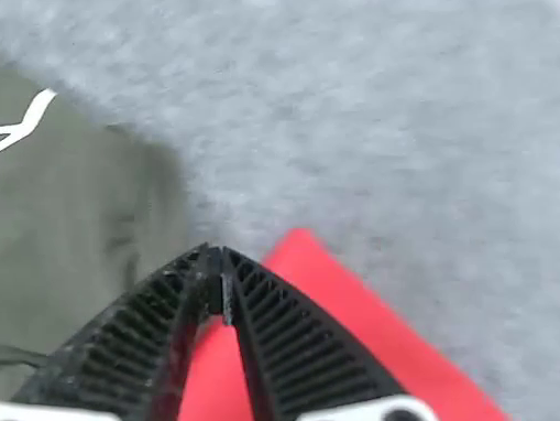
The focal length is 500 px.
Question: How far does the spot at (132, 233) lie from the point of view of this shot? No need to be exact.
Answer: 23 centimetres.

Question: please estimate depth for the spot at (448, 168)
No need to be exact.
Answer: 30 centimetres.

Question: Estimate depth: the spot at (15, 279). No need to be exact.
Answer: 22 centimetres.

